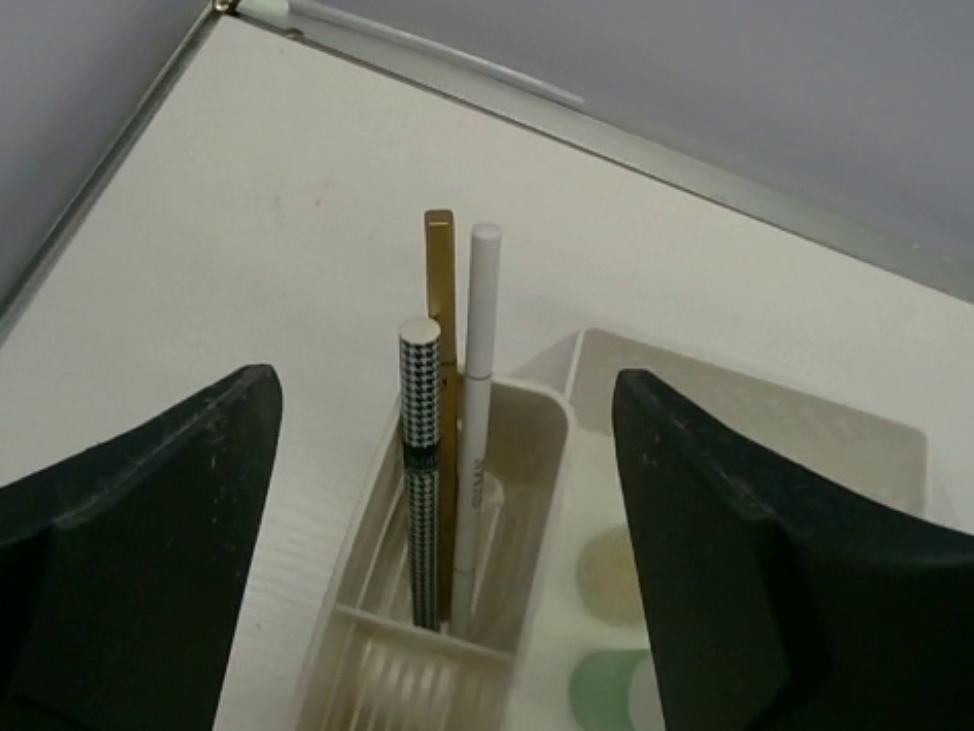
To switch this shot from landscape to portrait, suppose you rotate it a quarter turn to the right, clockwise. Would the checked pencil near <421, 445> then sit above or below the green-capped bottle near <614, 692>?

Above.

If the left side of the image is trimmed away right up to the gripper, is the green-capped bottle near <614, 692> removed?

No.

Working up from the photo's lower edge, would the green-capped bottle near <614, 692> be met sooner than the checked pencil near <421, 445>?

Yes.

